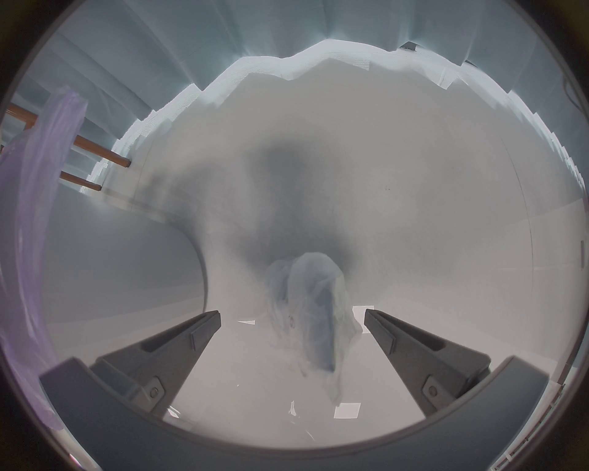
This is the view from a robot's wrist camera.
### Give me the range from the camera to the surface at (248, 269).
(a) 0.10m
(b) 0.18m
(b)

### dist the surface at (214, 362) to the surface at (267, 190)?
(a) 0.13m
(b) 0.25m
(b)

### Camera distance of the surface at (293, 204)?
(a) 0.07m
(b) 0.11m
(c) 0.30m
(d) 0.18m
(d)

